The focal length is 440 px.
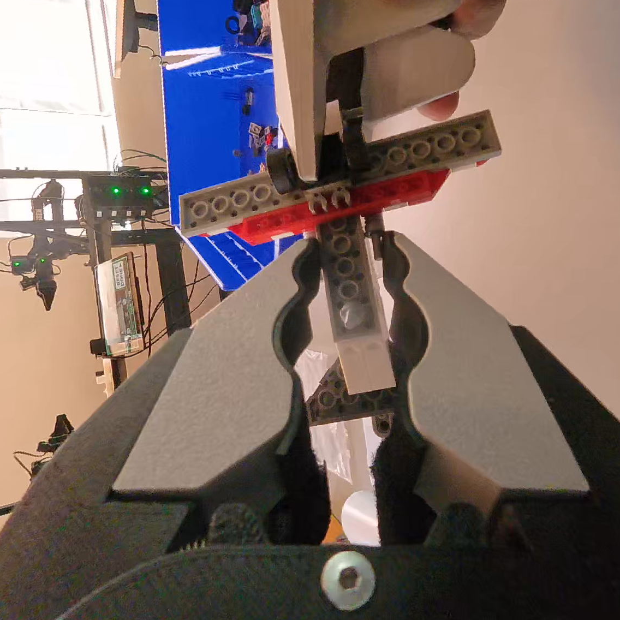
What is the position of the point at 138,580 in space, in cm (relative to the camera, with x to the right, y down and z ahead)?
(-1.9, 3.0, 5.4)

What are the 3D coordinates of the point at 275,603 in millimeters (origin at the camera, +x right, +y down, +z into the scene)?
(-3, 32, 51)

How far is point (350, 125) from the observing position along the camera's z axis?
0.442 ft

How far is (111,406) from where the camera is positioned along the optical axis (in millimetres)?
81

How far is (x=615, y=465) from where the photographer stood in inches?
2.52

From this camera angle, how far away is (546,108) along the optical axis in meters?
0.212

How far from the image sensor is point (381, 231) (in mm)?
139

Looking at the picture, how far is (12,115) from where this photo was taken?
2.649 metres

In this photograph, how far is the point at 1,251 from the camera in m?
2.445

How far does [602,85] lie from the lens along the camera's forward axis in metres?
0.186

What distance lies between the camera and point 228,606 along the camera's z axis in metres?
0.052
